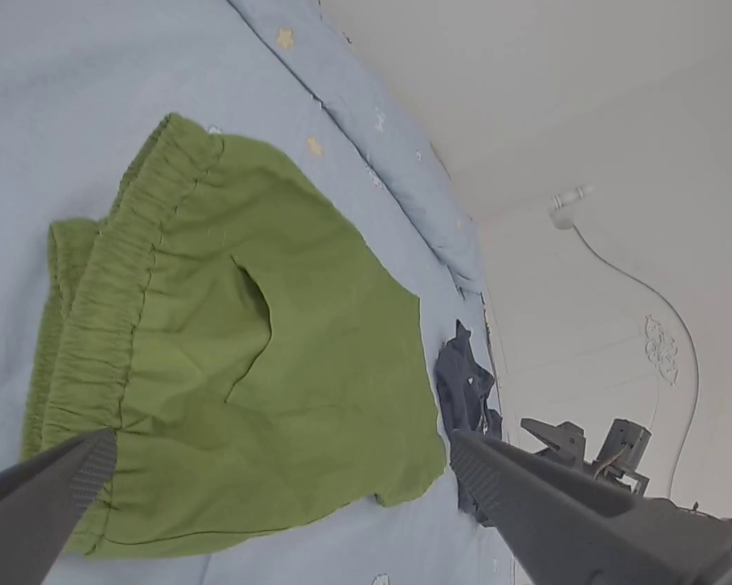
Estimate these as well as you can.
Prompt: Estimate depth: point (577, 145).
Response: approx. 5.2 ft

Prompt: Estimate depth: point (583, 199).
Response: approx. 4.6 ft

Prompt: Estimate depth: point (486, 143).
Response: approx. 6.0 ft

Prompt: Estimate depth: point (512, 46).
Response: approx. 4.5 ft

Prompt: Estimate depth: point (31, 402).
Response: approx. 0.4 ft

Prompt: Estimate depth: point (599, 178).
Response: approx. 4.7 ft

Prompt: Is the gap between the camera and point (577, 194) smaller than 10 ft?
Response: yes

